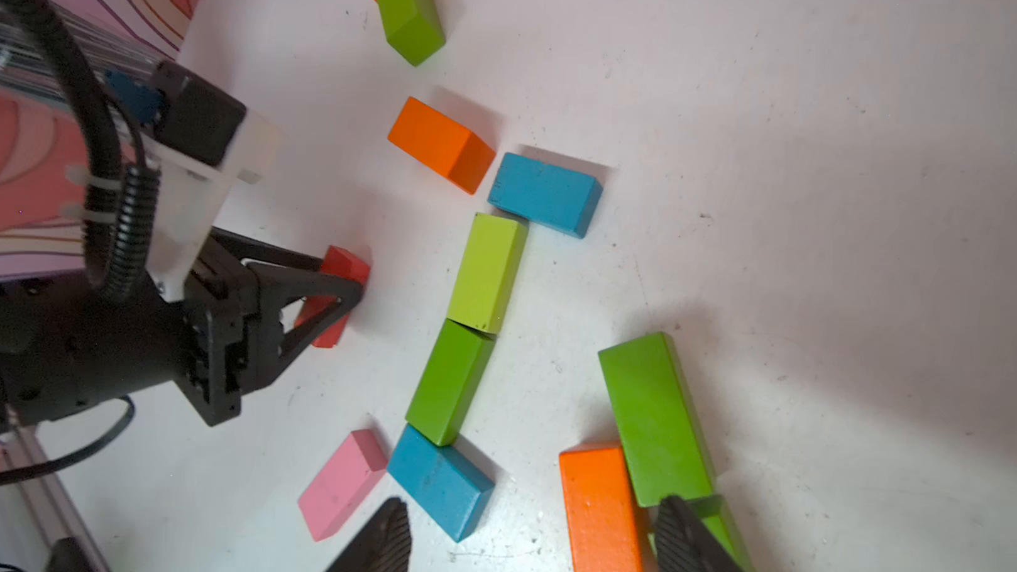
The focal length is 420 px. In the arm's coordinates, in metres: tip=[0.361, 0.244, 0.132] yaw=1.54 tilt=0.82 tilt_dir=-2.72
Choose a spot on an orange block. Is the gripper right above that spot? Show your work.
Orange block: pixel (605, 525)
Spot straight below the gripper: (631, 466)
Error right in the image ≈ -0.011 m
Error up in the image ≈ -0.021 m
Image right, in the arm's axes = (cos(yaw), sin(yaw)) = (cos(1.54), sin(1.54)) = (0.031, 1.000)
Image up, in the arm's axes = (-sin(yaw), cos(yaw)) = (-1.000, 0.031)
Move = error right × image right + error up × image up = -0.011 × (0.031, 1.000) + (-0.021) × (-1.000, 0.031) = (0.021, -0.012) m
New position = tip + move = (0.361, 0.244) + (0.021, -0.012) = (0.382, 0.232) m
Distance to move = √(0.021² + (-0.012)²) = 0.024 m
Lined up (within 0.02 m)? 0.024 ≥ 0.02, so no
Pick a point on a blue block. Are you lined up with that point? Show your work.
Blue block: pixel (551, 195)
Spot straight below the gripper: (631, 466)
Error right in the image ≈ -0.039 m
Error up in the image ≈ 0.124 m
Image right, in the arm's axes = (cos(yaw), sin(yaw)) = (cos(1.54), sin(1.54)) = (0.031, 1.000)
Image up, in the arm's axes = (-sin(yaw), cos(yaw)) = (-1.000, 0.031)
Move = error right × image right + error up × image up = -0.039 × (0.031, 1.000) + 0.124 × (-1.000, 0.031) = (-0.125, -0.035) m
New position = tip + move = (0.361, 0.244) + (-0.125, -0.035) = (0.236, 0.209) m
Distance to move = √((-0.125)² + (-0.035)²) = 0.130 m
Lined up (within 0.02 m)? 0.130 ≥ 0.02, so no
